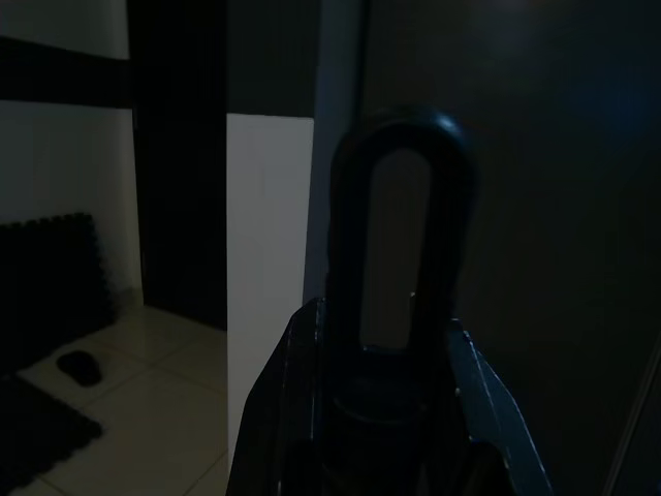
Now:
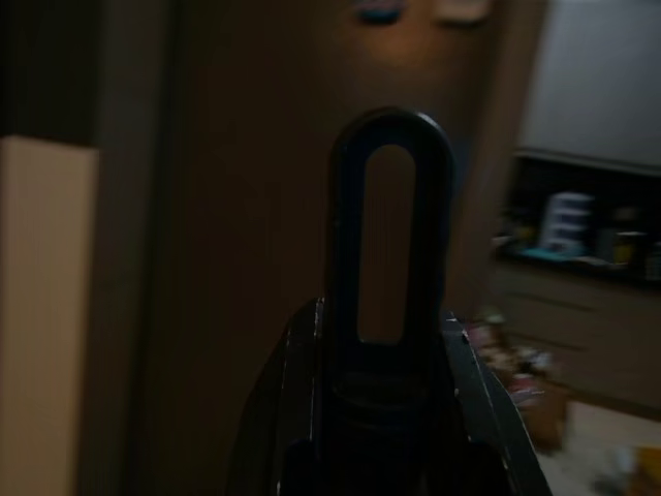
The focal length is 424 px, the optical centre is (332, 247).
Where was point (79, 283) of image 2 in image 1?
[296, 251]
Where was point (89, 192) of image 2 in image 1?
[305, 163]
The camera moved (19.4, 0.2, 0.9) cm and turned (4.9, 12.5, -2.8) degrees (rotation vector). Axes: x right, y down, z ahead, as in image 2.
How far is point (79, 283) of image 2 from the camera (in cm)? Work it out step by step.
Match in image 1: (296, 251)
Lens distortion: small
Without the rotation = (296, 251) rotated by (-4.9, -12.5, 2.8) degrees = (198, 284)
Disparity in x = 198 - 79 = 119 px
Pixels from centre = 198 - 332 = -134 px
Depth = (focal length * move right - pixels from centre * move ahead) / disparity = (424 * 19.4 - (-134) * 0.9) / 119 = (8225.6 - (-120.6)) / 119 = 8346.2 / 119 = 70.1 cm
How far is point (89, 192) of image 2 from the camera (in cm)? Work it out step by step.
Match in image 1: (305, 163)
Lens distortion: small
Without the rotation = (305, 163) rotated by (-4.9, -12.5, 2.8) degrees = (214, 194)
Disparity in x = 214 - 89 = 125 px
Pixels from centre = 214 - 332 = -118 px
Depth = (focal length * move right - pixels from centre * move ahead) / disparity = (424 * 19.4 - (-118) * 0.9) / 125 = (8225.6 - (-106.2)) / 125 = 8331.8 / 125 = 66.7 cm
